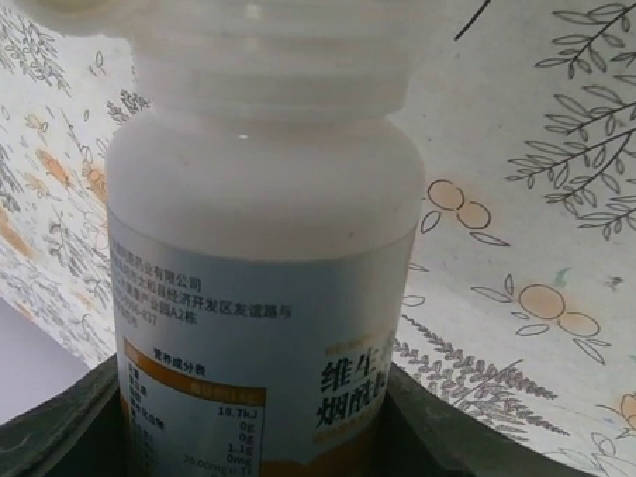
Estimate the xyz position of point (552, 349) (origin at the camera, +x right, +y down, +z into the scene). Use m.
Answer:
(0.062, 0.030, 0.165)

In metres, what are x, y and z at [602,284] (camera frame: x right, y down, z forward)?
(0.063, 0.011, 0.139)

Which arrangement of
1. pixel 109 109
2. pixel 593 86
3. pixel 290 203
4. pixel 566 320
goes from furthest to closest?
pixel 109 109 → pixel 566 320 → pixel 593 86 → pixel 290 203

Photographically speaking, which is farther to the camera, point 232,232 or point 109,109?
point 109,109

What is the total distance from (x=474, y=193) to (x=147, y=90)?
0.275 feet

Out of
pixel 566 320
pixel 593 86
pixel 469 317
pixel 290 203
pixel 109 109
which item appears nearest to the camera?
pixel 290 203

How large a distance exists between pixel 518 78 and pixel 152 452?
3.66 inches

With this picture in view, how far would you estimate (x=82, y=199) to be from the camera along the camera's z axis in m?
0.284

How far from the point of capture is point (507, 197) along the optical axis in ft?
0.450

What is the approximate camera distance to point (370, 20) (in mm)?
77

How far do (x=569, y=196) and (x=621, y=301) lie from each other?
0.030 m

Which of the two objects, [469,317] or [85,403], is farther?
[469,317]

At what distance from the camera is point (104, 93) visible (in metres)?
0.203

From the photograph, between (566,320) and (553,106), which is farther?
(566,320)

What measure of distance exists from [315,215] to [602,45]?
59mm

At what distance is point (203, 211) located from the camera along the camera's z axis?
3.07 inches

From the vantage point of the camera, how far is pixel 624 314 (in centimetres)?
14.2

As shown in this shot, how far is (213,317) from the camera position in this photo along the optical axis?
8.3 cm

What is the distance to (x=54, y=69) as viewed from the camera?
0.209 m

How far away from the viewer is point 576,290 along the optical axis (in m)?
0.145

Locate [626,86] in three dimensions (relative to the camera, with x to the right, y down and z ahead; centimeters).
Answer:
(5.1, -2.5, 10.6)

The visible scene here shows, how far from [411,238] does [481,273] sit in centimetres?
7.1
